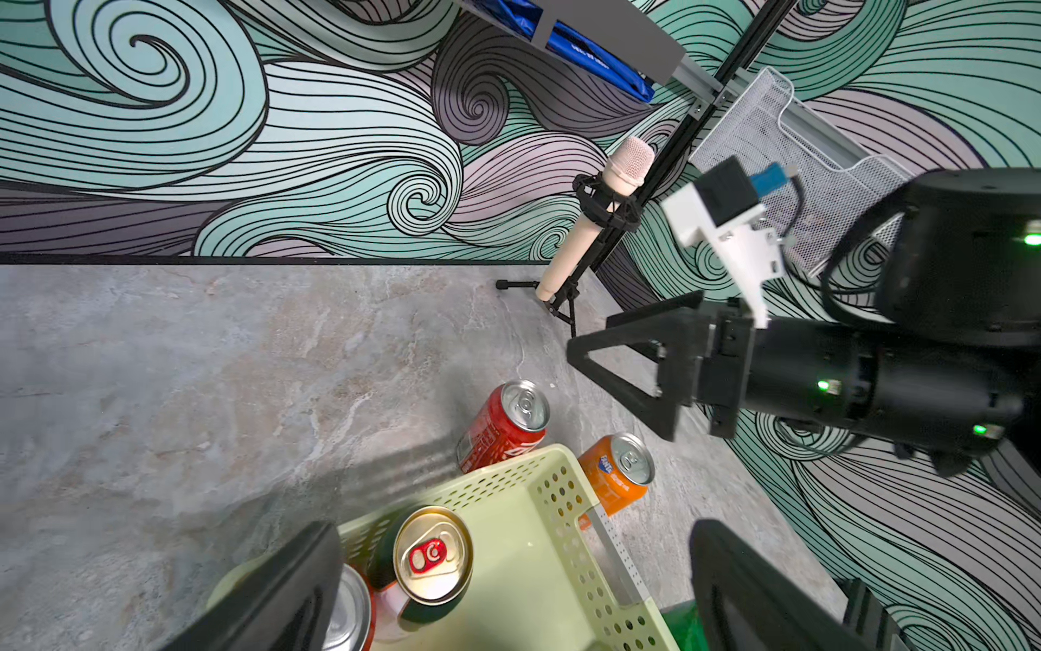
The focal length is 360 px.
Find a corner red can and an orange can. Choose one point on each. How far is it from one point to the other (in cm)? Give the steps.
Corner red can: at (507, 428), depth: about 33.4 cm
Orange can: at (616, 462), depth: about 35.7 cm
Gap across the image: about 11.2 cm
Depth gap = 35.7 - 33.4 = 2.3 cm
Straight-line distance = sqrt(gap across the image^2 + depth gap^2) = sqrt(11.2^2 + 2.3^2) = 11.4 cm
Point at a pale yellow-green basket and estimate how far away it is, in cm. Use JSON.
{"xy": [540, 600], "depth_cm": 35.3}
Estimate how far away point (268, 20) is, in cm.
33.3
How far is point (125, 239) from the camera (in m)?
0.39
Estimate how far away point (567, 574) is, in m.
0.38
